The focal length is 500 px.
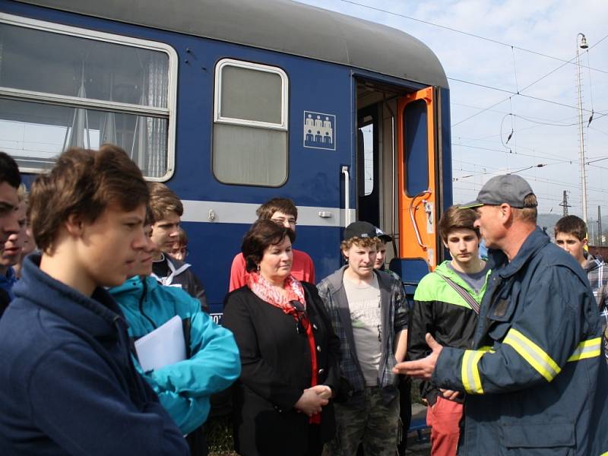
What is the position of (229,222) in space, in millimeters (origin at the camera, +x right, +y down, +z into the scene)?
(-559, -43, 3744)

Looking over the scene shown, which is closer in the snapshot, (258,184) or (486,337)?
(486,337)

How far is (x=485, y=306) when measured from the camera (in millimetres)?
2090

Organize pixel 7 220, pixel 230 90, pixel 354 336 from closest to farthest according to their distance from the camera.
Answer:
pixel 7 220 < pixel 354 336 < pixel 230 90

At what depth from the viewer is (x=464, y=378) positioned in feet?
6.23

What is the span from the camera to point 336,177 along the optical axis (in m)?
4.27

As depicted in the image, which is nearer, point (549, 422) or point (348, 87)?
point (549, 422)

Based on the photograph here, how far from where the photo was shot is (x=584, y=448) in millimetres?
1747

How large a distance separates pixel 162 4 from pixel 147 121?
85 cm

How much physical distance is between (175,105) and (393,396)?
245cm

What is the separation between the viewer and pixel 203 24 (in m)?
3.71

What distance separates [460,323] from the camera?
2.79 m

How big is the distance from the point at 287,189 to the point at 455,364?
2362 mm

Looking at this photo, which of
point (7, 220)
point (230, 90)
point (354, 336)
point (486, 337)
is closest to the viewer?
point (7, 220)

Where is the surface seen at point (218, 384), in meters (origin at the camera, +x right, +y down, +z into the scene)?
(-0.26, 0.48, 1.54)

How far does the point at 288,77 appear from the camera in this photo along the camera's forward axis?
4.07m

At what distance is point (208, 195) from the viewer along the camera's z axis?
3678 millimetres

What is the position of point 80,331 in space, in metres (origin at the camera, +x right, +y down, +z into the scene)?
(-0.43, 0.20, 0.97)

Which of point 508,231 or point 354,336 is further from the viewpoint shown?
point 354,336

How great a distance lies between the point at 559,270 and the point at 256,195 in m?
2.45

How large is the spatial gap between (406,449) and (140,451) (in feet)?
11.7

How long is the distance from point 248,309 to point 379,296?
99 cm

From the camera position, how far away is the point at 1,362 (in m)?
0.92
